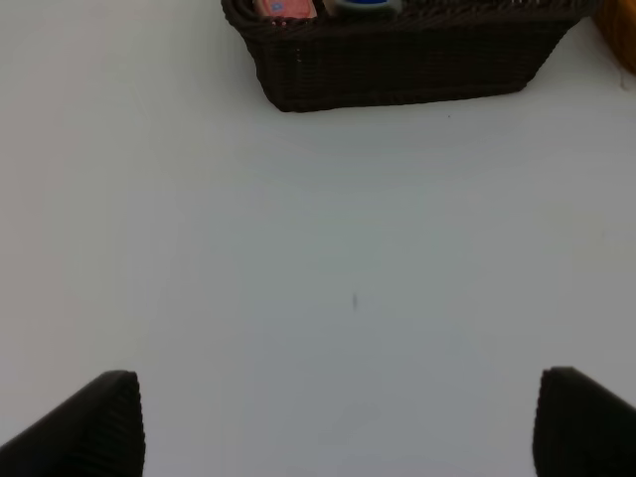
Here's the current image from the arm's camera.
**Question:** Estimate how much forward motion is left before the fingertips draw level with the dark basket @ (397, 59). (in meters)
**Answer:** approximately 0.392 m

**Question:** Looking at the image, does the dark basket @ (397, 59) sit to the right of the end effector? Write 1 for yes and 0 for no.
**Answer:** 1

